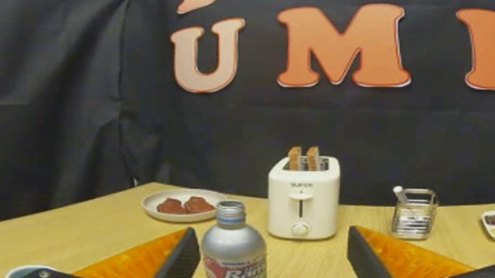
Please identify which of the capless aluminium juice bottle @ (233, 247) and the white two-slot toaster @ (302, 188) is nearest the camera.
Going with the capless aluminium juice bottle.
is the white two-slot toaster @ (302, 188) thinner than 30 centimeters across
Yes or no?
Yes.
